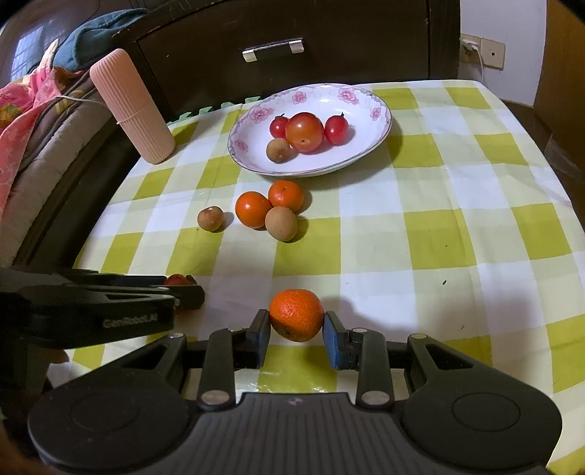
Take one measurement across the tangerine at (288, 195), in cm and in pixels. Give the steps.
True span ≈ 3.2 cm
Edges: (269, 189), (303, 200)
Span in the image = √((303 − 269)² + (200 − 189)²) = 36 px
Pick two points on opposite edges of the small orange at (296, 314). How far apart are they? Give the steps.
True span ≈ 2.7 cm
Edges: (296, 289), (296, 341)
Span in the image = 341 − 289 = 52 px
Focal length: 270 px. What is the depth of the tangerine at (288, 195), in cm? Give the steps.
Depth = focal length × true span / span in the image = 270 × 3.2 / 36 = 24.0 cm
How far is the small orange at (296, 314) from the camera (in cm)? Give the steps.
Depth = focal length × true span / span in the image = 270 × 2.7 / 52 = 14.0 cm
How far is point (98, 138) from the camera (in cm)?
33.6
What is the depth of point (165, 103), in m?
0.41
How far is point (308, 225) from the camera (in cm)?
23.9
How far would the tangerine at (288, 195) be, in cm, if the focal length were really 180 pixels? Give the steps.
Depth = focal length × true span / span in the image = 180 × 3.2 / 36 = 16.0 cm
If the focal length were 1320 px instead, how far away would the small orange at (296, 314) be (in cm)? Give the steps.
Depth = focal length × true span / span in the image = 1320 × 2.7 / 52 = 68.5 cm
